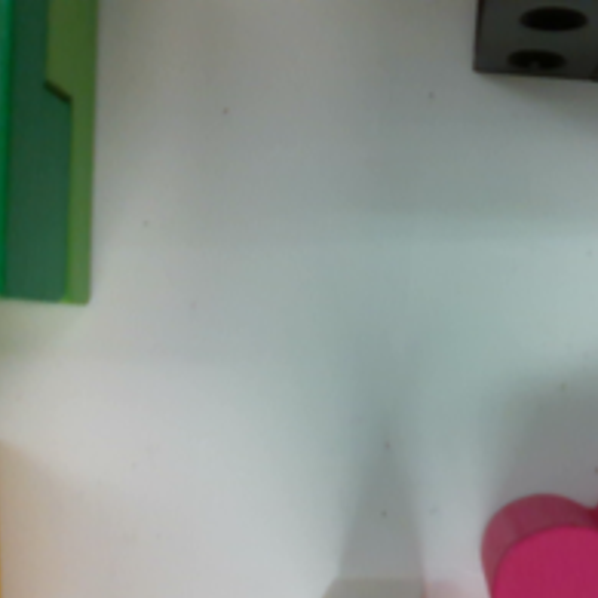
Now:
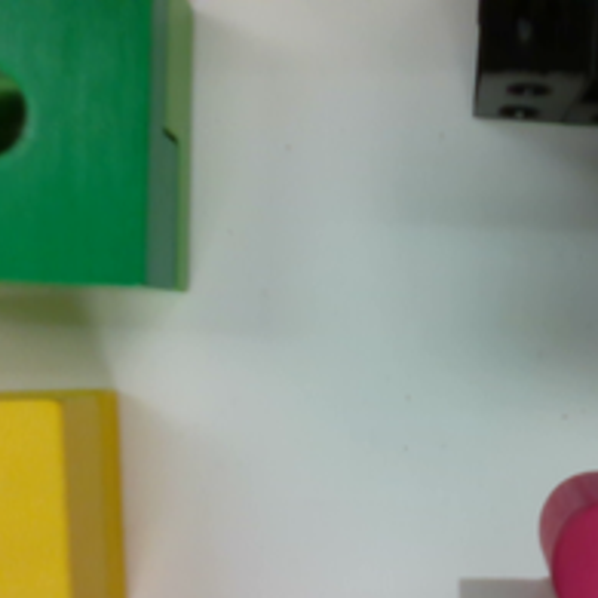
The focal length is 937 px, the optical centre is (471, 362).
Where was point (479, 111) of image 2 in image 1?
[482, 63]
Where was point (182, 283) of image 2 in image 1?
[78, 292]
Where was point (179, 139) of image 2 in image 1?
[73, 98]
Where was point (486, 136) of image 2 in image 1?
[489, 97]
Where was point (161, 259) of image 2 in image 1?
[39, 259]
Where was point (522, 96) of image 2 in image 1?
[542, 33]
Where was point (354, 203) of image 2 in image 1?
[312, 187]
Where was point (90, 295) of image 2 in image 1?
out of view
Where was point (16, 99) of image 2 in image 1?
out of view
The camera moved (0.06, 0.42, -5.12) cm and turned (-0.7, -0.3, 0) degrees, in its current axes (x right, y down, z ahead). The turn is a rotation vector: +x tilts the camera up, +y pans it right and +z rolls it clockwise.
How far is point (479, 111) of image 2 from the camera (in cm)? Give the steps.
Match in image 1: (482, 63)
Lens distortion: small
With the camera's turn undone = (482, 63) rotated by (0.7, 0.3, 0) degrees = (487, 50)
Parallax in y = 50 - 111 = -61 px
Pixels from centre = 50 - 362 = -312 px
Depth = (focal length * move down - pixels from centre * move ahead) / parallax = (937 * 0.42 - (-312) * (-5.12)) / (-61) = (393.54 - 1597.44) / (-61) = -1203.9 / (-61) = 19.7 cm
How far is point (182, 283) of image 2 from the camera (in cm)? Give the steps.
Match in image 1: (78, 292)
Lens distortion: small
With the camera's turn undone = (78, 292) rotated by (0.7, 0.3, 0) degrees = (83, 281)
Parallax in x = 83 - 182 = -99 px
Pixels from centre = 83 - 471 = -388 px
Depth = (focal length * move right - pixels from centre * move ahead) / parallax = (937 * 0.06 - (-388) * (-5.12)) / (-99) = (56.22 - 1986.56) / (-99) = -1930.34 / (-99) = 19.5 cm
